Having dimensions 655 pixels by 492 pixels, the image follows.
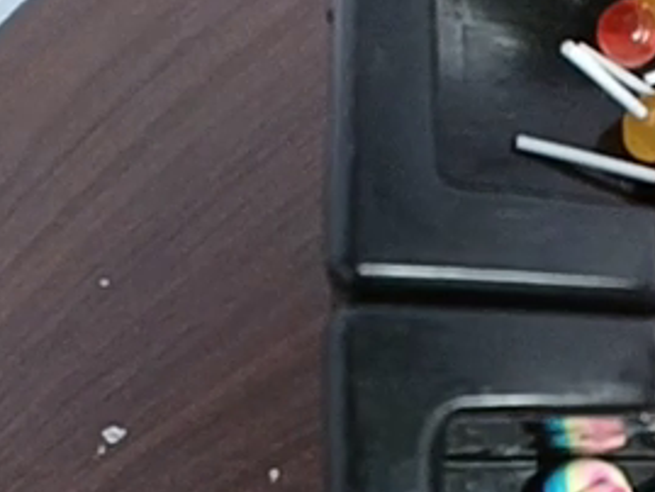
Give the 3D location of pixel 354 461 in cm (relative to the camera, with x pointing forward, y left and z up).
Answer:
(6.6, -0.2, -1.8)

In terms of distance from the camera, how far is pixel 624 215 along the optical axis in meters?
0.07

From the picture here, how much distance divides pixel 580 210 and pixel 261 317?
16.4 cm

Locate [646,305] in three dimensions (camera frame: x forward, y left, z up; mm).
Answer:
(73, -30, -5)

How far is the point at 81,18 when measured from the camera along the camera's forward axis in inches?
11.56

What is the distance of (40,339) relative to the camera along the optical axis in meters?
0.26

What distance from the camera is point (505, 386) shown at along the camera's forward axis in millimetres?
69

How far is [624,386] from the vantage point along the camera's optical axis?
2.75 inches

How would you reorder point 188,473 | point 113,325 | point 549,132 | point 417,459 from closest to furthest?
point 417,459
point 549,132
point 188,473
point 113,325

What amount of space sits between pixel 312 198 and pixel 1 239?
119 millimetres

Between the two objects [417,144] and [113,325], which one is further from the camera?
[113,325]

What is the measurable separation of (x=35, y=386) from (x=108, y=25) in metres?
0.13

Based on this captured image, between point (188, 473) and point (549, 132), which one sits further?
point (188, 473)

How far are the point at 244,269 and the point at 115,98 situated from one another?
8.5 centimetres

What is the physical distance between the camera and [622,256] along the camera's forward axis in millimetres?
73

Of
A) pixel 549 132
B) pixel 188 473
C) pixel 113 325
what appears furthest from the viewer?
pixel 113 325

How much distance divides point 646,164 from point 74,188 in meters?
0.18

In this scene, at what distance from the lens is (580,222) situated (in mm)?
73

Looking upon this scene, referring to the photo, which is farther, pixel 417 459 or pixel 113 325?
pixel 113 325

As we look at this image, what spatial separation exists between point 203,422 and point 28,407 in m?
0.07

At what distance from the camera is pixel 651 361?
0.07 meters

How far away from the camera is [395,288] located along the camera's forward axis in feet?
0.23

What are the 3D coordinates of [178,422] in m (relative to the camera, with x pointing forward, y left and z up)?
(0.231, 0.043, -0.050)
